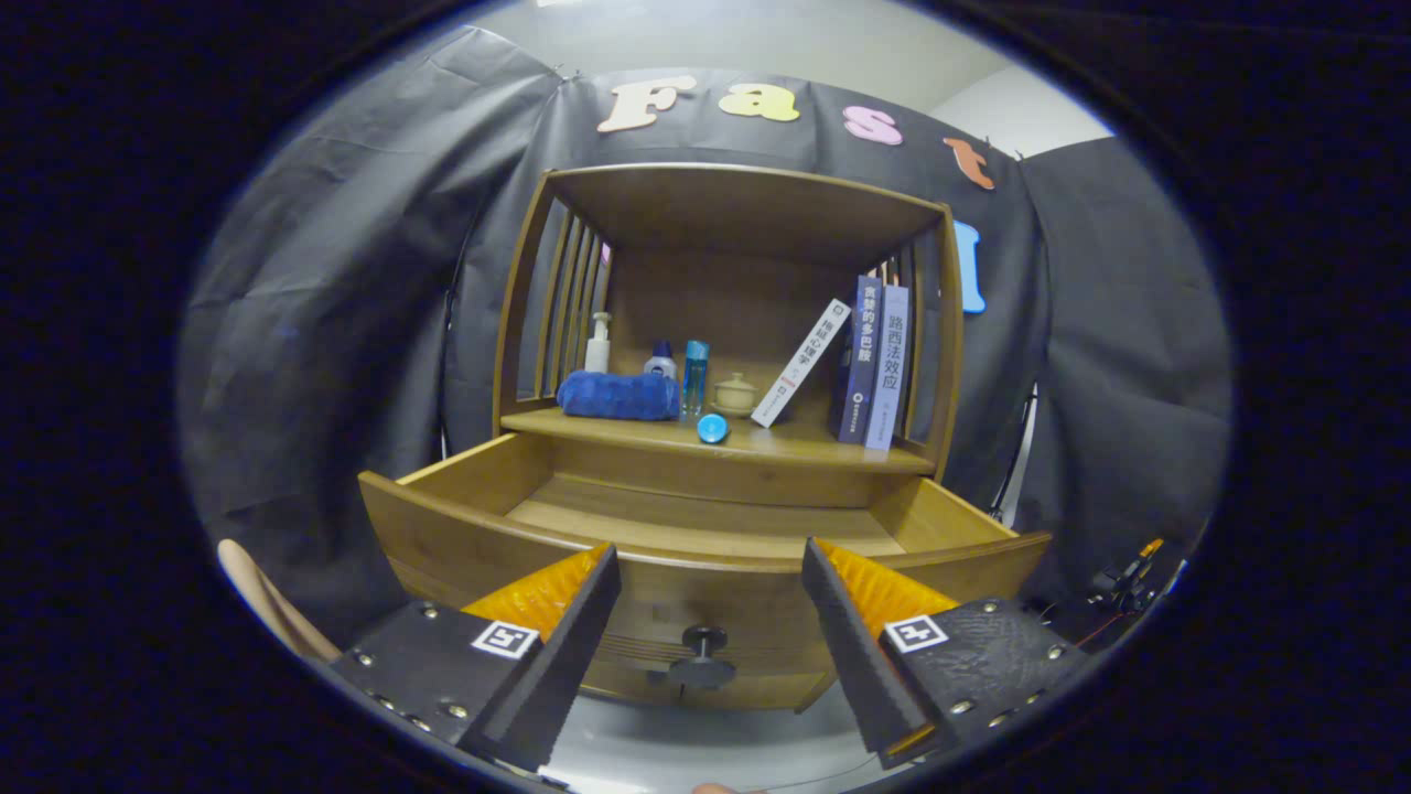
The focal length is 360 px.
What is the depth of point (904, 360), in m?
0.455
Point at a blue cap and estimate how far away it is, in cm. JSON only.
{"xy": [712, 428], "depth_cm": 38.6}
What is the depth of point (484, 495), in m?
0.311
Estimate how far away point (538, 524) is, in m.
0.357
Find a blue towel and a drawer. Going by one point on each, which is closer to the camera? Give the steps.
Blue towel: at (604, 395), depth: about 45.9 cm
Drawer: at (512, 505), depth: about 37.2 cm
Compare the depths: 37.2 < 45.9
Answer: drawer
